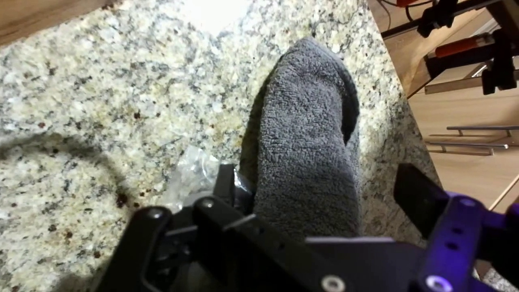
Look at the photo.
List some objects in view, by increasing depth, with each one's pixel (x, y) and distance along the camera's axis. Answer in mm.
1. gray towel: [308, 168]; 236 mm
2. clear plastic bag: [195, 174]; 256 mm
3. orange-handled clamp: [481, 40]; 500 mm
4. wooden cabinet: [475, 173]; 739 mm

